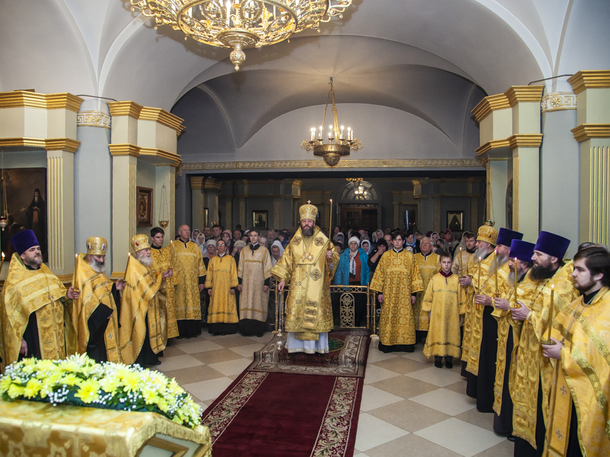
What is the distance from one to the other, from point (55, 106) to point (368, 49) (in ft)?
18.0

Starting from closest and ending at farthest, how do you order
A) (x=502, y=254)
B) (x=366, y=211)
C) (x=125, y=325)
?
(x=502, y=254) < (x=125, y=325) < (x=366, y=211)

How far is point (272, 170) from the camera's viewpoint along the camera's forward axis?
12.8 meters

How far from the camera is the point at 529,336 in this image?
3.37 meters

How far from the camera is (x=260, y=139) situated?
12885 millimetres

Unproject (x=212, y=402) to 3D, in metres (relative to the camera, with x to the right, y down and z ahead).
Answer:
(-0.90, 1.69, 4.59)

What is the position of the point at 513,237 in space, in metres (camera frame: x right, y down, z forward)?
(1.92, 0.09, 4.36)

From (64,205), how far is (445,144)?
9262 millimetres

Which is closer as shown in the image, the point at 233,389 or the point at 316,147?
the point at 233,389

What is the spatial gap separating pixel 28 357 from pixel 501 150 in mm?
6070

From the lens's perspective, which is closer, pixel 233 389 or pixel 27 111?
pixel 233 389

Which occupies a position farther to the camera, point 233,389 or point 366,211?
point 366,211

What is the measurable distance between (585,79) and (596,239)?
1829 millimetres

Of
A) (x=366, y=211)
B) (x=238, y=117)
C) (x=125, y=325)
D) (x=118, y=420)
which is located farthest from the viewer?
(x=366, y=211)

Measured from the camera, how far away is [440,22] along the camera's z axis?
676 centimetres

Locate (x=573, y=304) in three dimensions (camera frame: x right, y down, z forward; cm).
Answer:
(160, 45, 280)

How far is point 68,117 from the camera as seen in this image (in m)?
6.41

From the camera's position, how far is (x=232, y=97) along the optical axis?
1154cm

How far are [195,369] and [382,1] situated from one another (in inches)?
215

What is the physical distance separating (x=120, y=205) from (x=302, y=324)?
3159mm

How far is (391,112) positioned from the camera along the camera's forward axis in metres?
12.4

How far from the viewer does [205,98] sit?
38.2 feet

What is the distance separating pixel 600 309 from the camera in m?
2.57
